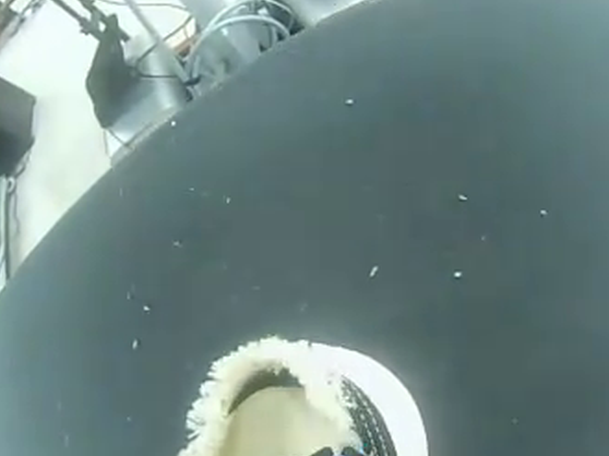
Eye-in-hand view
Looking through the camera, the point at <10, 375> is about 8.3in away.
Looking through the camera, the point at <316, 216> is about 6.3in away.
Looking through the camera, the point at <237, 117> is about 7.5in away.
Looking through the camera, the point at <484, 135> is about 5.8in away.
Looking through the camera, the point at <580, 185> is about 5.1in away.
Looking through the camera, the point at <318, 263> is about 6.1in away.
